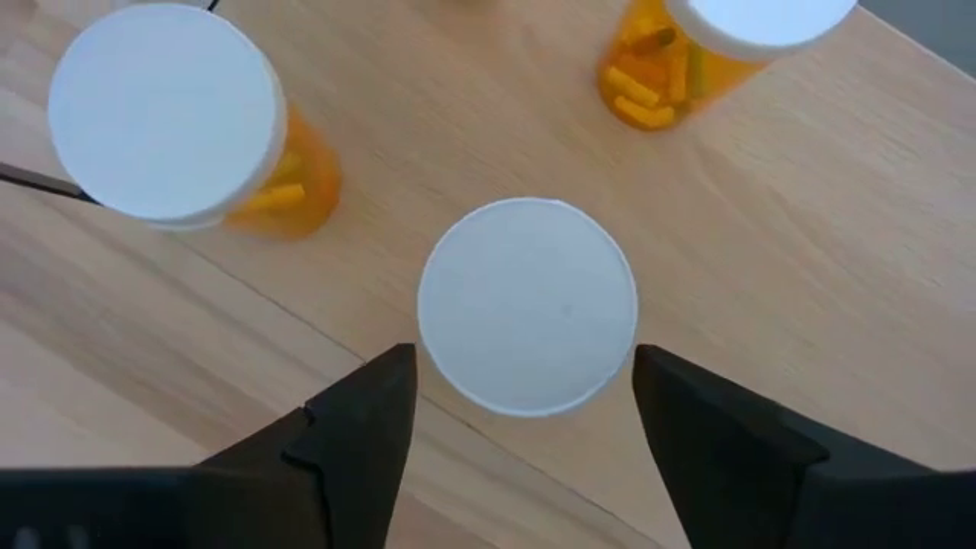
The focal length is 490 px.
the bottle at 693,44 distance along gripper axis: 3.5 cm.
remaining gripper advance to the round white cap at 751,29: 2.2 cm.
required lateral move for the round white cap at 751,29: Right.
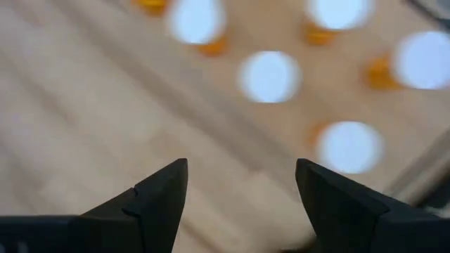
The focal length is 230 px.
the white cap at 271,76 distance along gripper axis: 10.4 cm.
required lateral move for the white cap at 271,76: Right.
